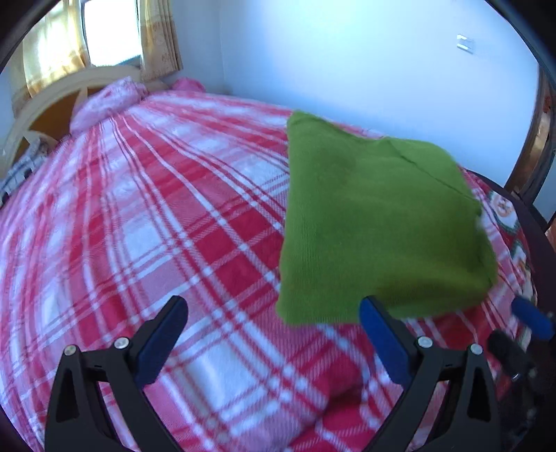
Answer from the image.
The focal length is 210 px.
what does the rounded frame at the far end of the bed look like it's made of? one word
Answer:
Wood
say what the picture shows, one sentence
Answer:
A robot gripper is held over a bed with a red and white patterned cover, near a folded green piece of clothing.
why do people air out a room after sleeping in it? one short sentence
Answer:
It lets out stale, humid air and brings in fresh air.
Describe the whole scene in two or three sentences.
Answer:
A bed with a red and white patterned cover fills most of the view, and a folded green garment lies on it. Two dark gripper fingers reach in from the bottom edge. Behind the bed are a pale blue wall, a curved headboard and a bright window with light curtains.
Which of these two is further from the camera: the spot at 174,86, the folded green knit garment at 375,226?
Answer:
The spot at 174,86.
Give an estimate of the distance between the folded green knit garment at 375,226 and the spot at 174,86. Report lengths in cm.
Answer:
197.1cm.
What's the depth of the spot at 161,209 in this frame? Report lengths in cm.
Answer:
24.5cm.
